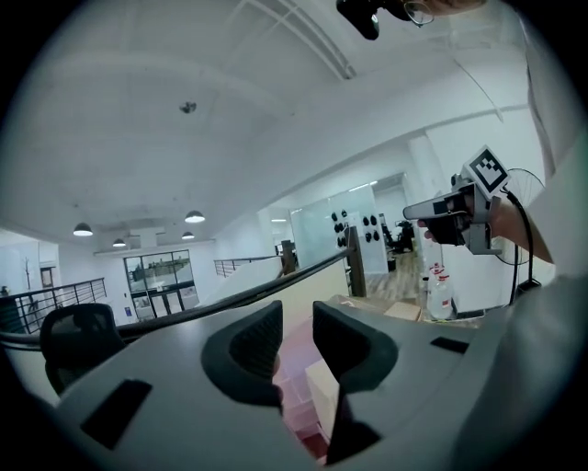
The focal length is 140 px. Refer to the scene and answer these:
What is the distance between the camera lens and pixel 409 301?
27.69 inches

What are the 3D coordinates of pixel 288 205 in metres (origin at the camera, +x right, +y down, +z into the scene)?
(-0.230, -0.920, 4.444)

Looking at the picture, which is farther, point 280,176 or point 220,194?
point 220,194

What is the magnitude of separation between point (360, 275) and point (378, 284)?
1.311 meters

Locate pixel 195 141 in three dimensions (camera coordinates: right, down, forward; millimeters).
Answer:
(-2088, -1921, 2174)

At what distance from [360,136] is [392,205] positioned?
178.74 inches

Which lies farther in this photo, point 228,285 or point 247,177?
point 247,177

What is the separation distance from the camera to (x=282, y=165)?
7.981ft

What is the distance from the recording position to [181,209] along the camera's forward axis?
4.220 metres

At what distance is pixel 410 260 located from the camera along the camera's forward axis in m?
3.470

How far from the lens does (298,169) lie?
2.222 metres

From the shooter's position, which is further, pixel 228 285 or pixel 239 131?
pixel 239 131

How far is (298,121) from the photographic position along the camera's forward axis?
6.842 ft

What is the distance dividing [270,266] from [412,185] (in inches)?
139.51

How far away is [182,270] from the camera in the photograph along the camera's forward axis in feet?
17.843

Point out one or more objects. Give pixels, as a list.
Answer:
- folder (322, 395)

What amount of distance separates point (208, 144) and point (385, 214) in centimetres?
631.3

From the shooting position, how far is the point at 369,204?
10.679ft
